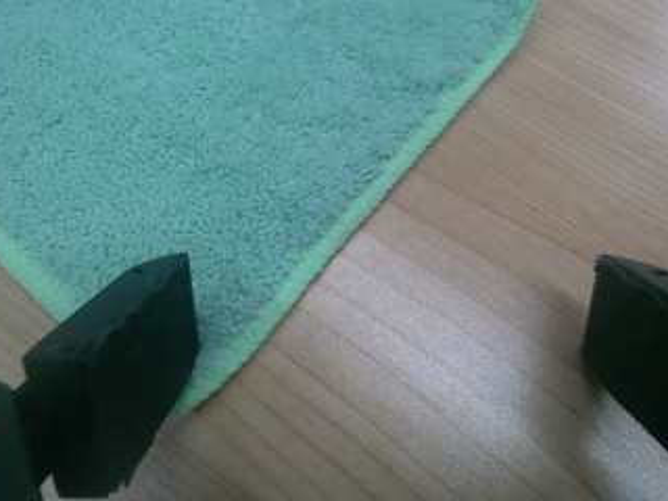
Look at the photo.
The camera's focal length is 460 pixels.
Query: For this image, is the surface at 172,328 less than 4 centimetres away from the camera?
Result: No.
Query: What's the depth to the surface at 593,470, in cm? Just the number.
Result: 8.8
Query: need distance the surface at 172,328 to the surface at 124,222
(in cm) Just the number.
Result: 4.8
